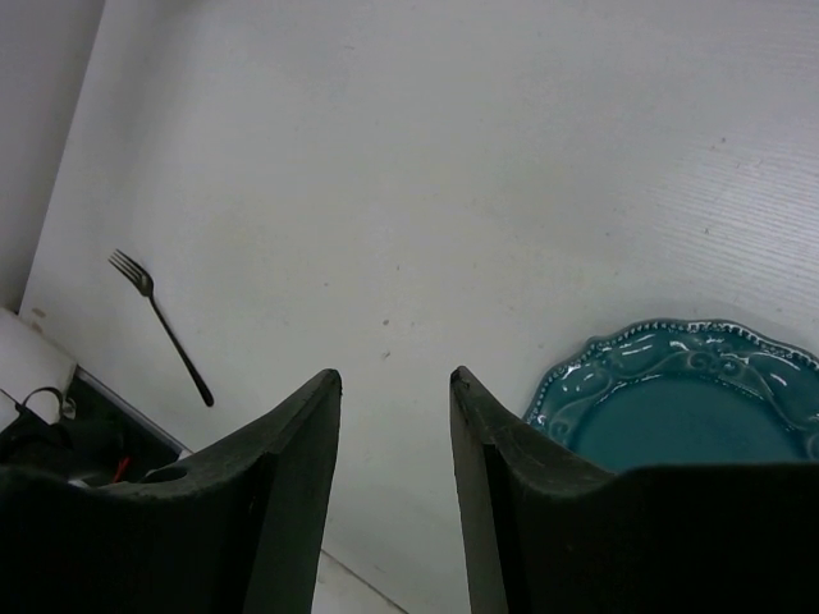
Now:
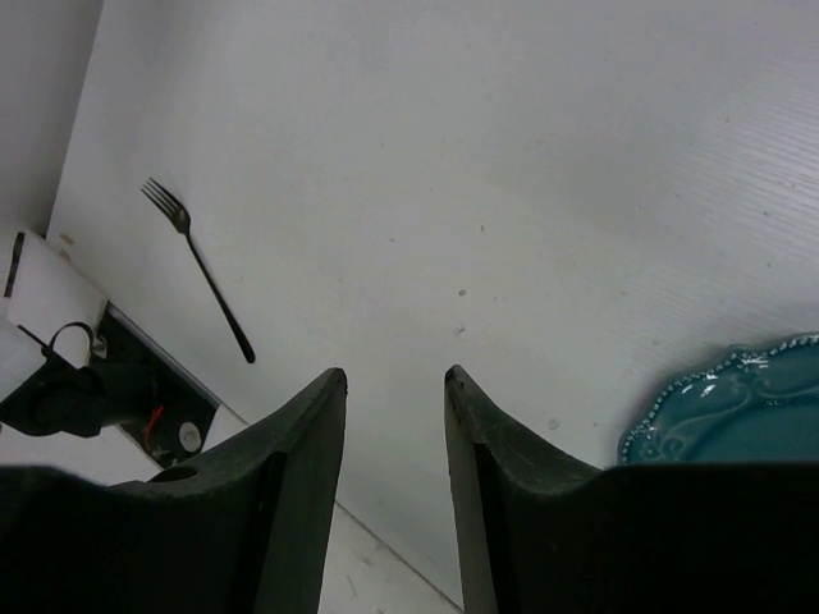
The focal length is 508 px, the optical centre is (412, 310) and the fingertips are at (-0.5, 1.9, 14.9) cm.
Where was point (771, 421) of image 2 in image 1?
[630, 398]
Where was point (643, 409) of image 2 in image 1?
[532, 400]
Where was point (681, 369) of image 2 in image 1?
[557, 362]
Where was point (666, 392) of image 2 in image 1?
[547, 383]
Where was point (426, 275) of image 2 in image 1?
[356, 311]
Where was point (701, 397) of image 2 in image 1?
[575, 384]
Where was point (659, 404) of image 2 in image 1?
[543, 394]
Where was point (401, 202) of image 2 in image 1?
[333, 251]
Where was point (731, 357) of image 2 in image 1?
[591, 347]
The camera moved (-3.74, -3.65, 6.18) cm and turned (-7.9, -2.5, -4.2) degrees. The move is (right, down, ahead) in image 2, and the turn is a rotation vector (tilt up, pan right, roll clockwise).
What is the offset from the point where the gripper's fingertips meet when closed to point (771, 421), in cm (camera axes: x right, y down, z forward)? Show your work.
Same point in image 1: (630, 398)
Lens distortion: small
Without the rotation = (630, 398) rotated by (7.9, 2.5, 4.2) degrees = (648, 345)
Shift in x = 648 - 771 = -123 px
Pixels from centre = 648 - 412 = 236 px
Depth = (focal length * move right - pixels from centre * move ahead) / shift = (508 * (-3.74) - 236 * 6.18) / (-123) = (-1899.92 - 1458.48) / (-123) = -3358.4 / (-123) = 27.3 cm
Right of the camera ≈ 19.6 cm
Down from the camera ≈ 6.1 cm
Offset = (right, down, depth) - fingertips = (19.6, 6.1, 27.3) - (-0.5, 1.9, 14.9) = (20.1, 4.2, 12.4) cm
Between the fingers? no
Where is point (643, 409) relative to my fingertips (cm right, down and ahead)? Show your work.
Same point in image 1: (532, 400)
Lens distortion: small
Without the rotation = (532, 400) rotated by (7.9, 2.5, 4.2) degrees = (549, 339)
Shift in x = 549 - 643 = -94 px
Pixels from centre = 549 - 412 = 137 px
Depth = (focal length * move right - pixels from centre * move ahead) / shift = (508 * (-3.74) - 137 * 6.18) / (-94) = (-1899.92 - 846.66) / (-94) = -2746.58 / (-94) = 29.2 cm
Right of the camera ≈ 13.5 cm
Down from the camera ≈ 5.8 cm
Offset = (right, down, depth) - fingertips = (13.5, 5.8, 29.2) - (-0.5, 1.9, 14.9) = (14.0, 3.9, 14.3) cm
Between the fingers? no
